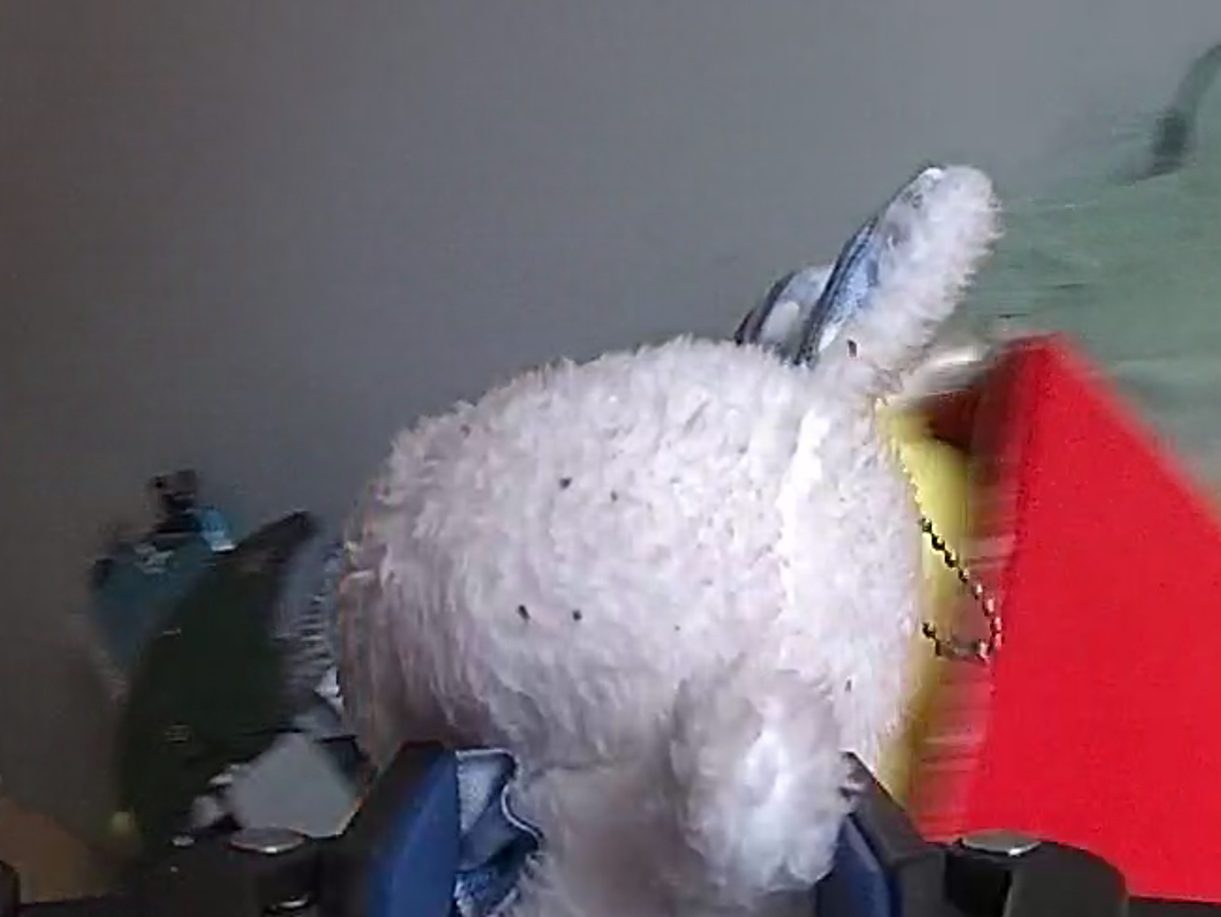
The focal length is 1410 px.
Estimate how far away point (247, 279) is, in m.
0.984
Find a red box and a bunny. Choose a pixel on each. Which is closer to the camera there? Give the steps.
Red box: at (1143, 707), depth ~ 28.4 cm
Bunny: at (641, 570), depth ~ 13.2 cm
Compare the depths: 13.2 < 28.4
Closer: bunny
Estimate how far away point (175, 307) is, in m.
1.033
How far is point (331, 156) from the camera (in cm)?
88.4
